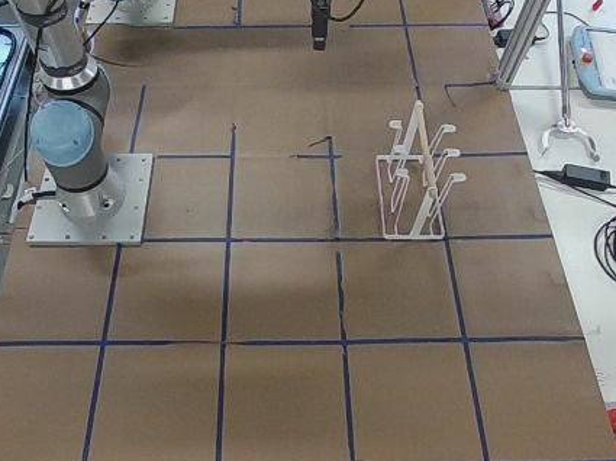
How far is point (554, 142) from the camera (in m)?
1.407
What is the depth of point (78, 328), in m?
1.080
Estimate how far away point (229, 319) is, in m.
1.086
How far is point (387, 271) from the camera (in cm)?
113.9
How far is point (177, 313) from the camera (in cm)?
109.3
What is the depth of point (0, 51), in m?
2.463
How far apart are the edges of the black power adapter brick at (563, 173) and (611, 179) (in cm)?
11.9
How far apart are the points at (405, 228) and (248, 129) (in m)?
0.466
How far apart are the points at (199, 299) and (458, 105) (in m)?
0.836
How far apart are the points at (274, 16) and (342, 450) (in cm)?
122.3
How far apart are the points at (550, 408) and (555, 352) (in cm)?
11.4
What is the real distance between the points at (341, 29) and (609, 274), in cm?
95.2
